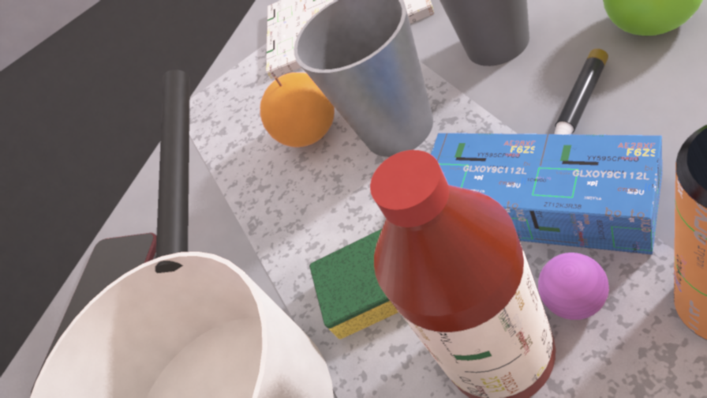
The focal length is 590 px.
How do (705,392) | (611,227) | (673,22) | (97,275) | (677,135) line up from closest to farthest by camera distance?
(705,392)
(611,227)
(677,135)
(673,22)
(97,275)

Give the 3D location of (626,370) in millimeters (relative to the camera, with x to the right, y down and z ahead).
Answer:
(154, 97, 335)

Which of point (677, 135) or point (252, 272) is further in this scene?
point (252, 272)

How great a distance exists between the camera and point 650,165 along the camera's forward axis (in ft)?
1.170

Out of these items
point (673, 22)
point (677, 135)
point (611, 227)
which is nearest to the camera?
point (611, 227)

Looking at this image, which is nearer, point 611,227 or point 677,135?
point 611,227

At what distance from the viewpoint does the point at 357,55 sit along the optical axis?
1.639 feet

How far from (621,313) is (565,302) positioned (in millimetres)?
43

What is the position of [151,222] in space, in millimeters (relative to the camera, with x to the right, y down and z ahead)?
(-198, 23, 582)

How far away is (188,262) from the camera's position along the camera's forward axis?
0.400 meters

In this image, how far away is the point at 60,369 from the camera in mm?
392

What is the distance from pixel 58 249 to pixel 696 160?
2.210 m

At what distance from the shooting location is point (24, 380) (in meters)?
0.524

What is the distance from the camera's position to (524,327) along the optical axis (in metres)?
0.293

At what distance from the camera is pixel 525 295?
0.283 metres

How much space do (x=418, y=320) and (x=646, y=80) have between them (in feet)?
0.974

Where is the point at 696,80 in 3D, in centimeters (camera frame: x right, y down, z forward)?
(24.9, -8.6, 42.9)

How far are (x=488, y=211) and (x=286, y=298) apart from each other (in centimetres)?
23.8

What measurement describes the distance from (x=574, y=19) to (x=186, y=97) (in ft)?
1.104

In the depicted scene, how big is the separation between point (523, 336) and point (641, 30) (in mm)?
281

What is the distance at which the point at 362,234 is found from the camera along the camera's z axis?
1.534ft

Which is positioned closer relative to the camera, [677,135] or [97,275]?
[677,135]

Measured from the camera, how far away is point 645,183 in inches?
13.82
